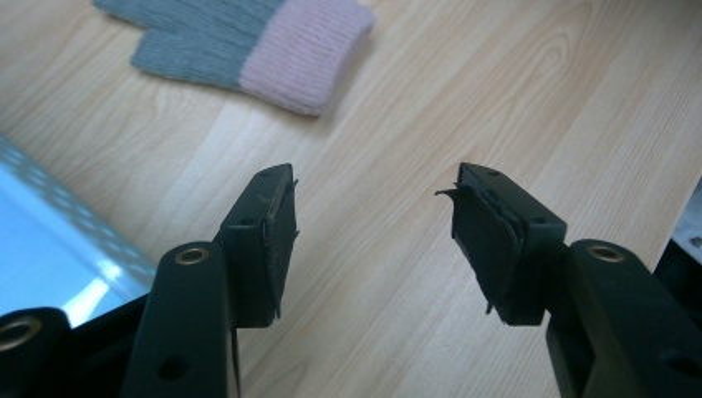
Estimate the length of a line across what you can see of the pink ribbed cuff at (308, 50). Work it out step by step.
Actual size ≈ 5.0 cm
Opposite edges: (267, 27), (342, 70)
Size in pixels = √((342 − 267)² + (70 − 27)²) = 86 px
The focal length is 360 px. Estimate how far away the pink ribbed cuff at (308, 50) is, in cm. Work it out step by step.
Depth = focal length × actual size ÷ size in pixels = 360 × 5.0 ÷ 86 = 20.9 cm
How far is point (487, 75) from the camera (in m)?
0.229
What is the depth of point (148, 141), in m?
0.197
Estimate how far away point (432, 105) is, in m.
0.219
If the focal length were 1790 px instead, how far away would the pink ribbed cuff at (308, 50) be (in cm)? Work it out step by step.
Depth = focal length × actual size ÷ size in pixels = 1790 × 5.0 ÷ 86 = 104.1 cm
